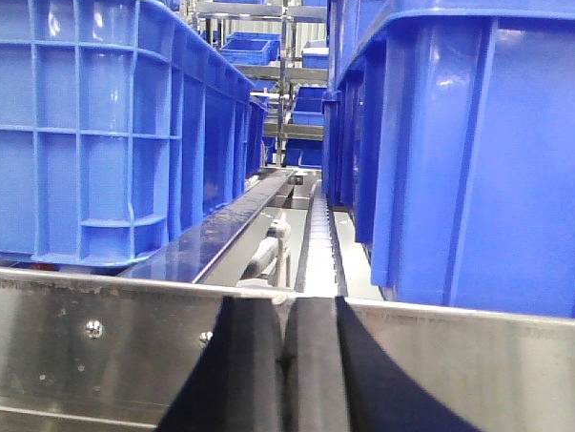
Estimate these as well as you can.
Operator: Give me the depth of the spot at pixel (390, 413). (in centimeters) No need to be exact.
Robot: 7
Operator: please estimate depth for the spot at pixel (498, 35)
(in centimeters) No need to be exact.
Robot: 21
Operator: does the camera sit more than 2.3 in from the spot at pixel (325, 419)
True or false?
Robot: True.
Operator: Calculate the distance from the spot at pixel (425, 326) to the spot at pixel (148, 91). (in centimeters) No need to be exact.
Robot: 22
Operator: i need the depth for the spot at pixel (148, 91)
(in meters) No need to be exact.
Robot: 0.30
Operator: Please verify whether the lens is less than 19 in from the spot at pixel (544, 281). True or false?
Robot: True.
